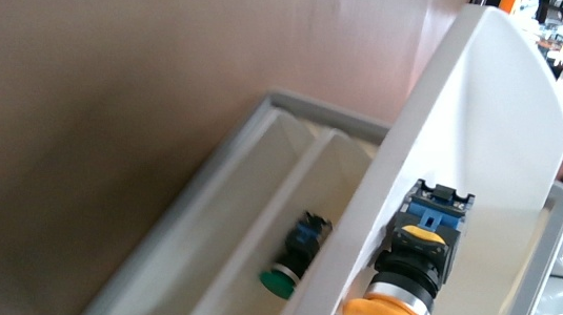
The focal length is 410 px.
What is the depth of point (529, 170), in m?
0.279
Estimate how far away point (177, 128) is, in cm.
33.2
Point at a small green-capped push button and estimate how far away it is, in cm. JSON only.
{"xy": [290, 263], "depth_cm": 36.2}
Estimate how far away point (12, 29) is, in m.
0.213
